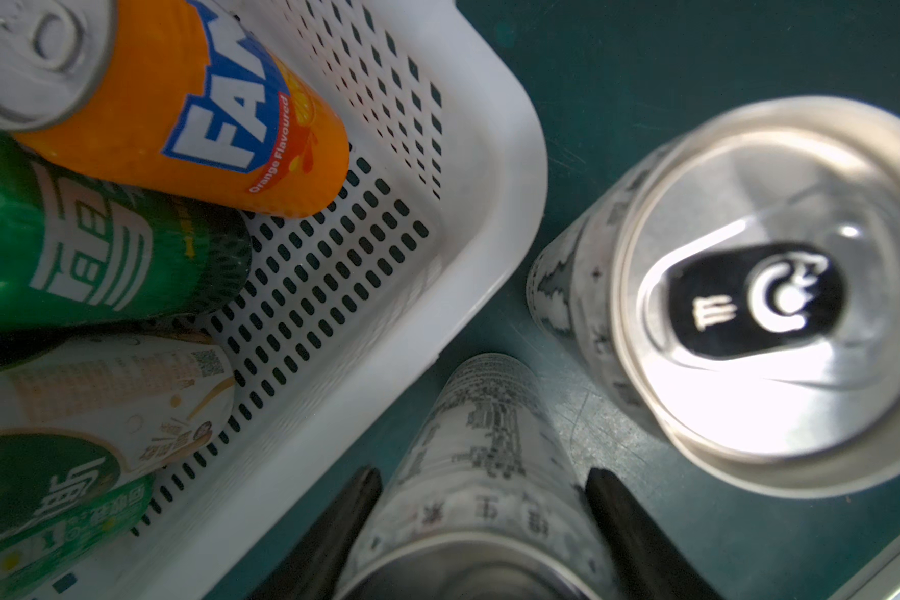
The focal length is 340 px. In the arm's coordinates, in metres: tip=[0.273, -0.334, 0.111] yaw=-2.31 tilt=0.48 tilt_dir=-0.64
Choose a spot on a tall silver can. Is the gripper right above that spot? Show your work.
Tall silver can: at (477, 535)
Going straight down, the gripper lands at: (493, 391)
Gap right in the picture ≈ 0.001 m
Gap up in the picture ≈ 0.015 m (measured in the arm's xy plane; from this camera angle, the point appears below the landing spot)
Picture right, in the arm's axes = (cos(yaw), sin(yaw)) = (cos(-2.31), sin(-2.31)) = (-0.674, -0.739)
Picture up, in the arm's axes = (-sin(yaw), cos(yaw)) = (0.739, -0.674)
Move = gap right * picture right + gap up * picture up = 0.001 * (-0.674, -0.739) + 0.015 * (0.739, -0.674) = (0.010, -0.011) m
Goal = tip + move = (0.273, -0.334) + (0.010, -0.011) = (0.283, -0.345) m
Length of the move = sqrt(0.010^2 + (-0.011)^2) = 0.015 m
Lined up (within 0.02 m)? 0.015 < 0.02, so yes
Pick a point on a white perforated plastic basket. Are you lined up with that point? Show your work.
White perforated plastic basket: at (372, 277)
Going straight down, the gripper lands at: (493, 391)
Gap right in the picture ≈ -0.070 m
Gap up in the picture ≈ 0.061 m
Picture right, in the arm's axes = (cos(yaw), sin(yaw)) = (cos(-2.31), sin(-2.31)) = (-0.674, -0.739)
Picture up, in the arm's axes = (-sin(yaw), cos(yaw)) = (0.739, -0.674)
Move = gap right * picture right + gap up * picture up = -0.070 * (-0.674, -0.739) + 0.061 * (0.739, -0.674) = (0.092, 0.011) m
Goal = tip + move = (0.273, -0.334) + (0.092, 0.011) = (0.365, -0.323) m
Length of the move = sqrt(0.092^2 + 0.011^2) = 0.093 m
Lined up (within 0.02 m)? 0.093 >= 0.02, so no
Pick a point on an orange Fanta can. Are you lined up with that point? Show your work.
Orange Fanta can: at (148, 95)
Going straight down, the gripper lands at: (493, 391)
Gap right in the picture ≈ -0.087 m
Gap up in the picture ≈ 0.099 m
Picture right, in the arm's axes = (cos(yaw), sin(yaw)) = (cos(-2.31), sin(-2.31)) = (-0.674, -0.739)
Picture up, in the arm's axes = (-sin(yaw), cos(yaw)) = (0.739, -0.674)
Move = gap right * picture right + gap up * picture up = -0.087 * (-0.674, -0.739) + 0.099 * (0.739, -0.674) = (0.132, -0.002) m
Goal = tip + move = (0.273, -0.334) + (0.132, -0.002) = (0.405, -0.336) m
Length of the move = sqrt(0.132^2 + (-0.002)^2) = 0.132 m
Lined up (within 0.02 m)? 0.132 >= 0.02, so no
